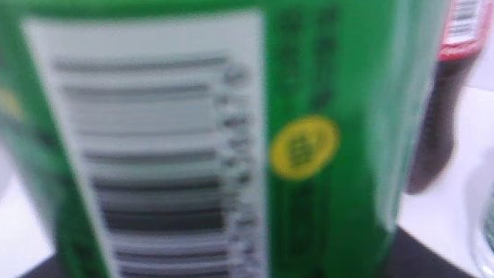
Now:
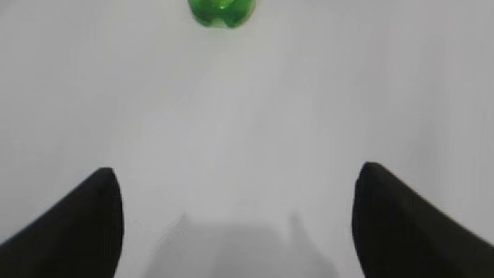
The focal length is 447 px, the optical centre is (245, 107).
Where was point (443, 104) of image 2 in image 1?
out of view
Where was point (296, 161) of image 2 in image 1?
out of view
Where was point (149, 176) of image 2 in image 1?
out of view
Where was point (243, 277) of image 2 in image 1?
out of view
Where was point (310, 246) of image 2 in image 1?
out of view
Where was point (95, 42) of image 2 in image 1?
out of view
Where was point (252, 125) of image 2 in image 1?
out of view
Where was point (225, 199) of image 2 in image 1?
out of view
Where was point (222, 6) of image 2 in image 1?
out of view
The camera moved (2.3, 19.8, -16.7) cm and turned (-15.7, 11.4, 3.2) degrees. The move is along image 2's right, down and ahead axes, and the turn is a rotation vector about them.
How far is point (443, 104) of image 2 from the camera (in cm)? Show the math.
In image 1: out of view, so can't triangulate
Depth ≈ 33.6 cm
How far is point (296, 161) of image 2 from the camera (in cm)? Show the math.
In image 1: out of view, so can't triangulate
Depth ≈ 30.6 cm
